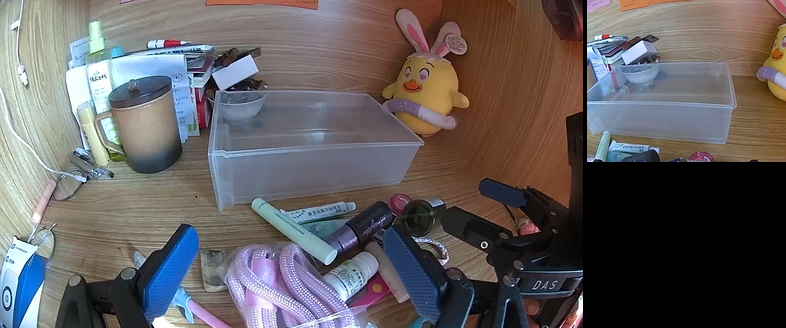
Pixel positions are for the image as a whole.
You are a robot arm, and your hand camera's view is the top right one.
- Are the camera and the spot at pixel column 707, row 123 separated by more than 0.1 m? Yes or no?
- yes
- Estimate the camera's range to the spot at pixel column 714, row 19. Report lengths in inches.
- 15.7 in
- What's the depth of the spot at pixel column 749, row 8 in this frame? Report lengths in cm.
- 36.5 cm
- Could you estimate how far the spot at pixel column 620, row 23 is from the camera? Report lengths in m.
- 0.445 m
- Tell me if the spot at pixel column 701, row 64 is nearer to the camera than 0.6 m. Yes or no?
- yes
